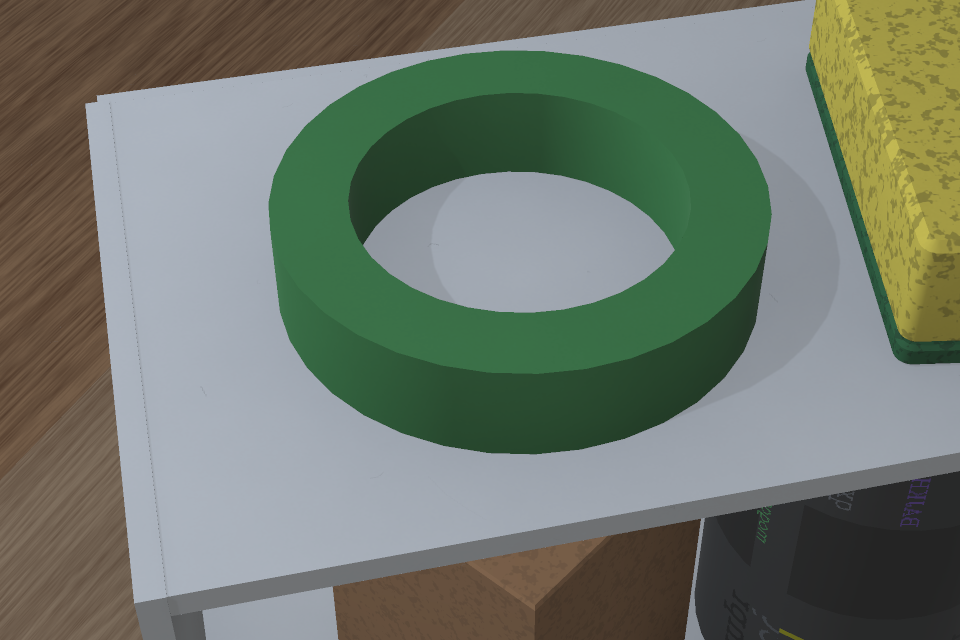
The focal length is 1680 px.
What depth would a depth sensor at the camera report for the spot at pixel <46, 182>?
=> approx. 1656 mm
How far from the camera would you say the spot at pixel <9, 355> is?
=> approx. 1483 mm
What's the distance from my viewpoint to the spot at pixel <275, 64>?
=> approx. 1798 mm
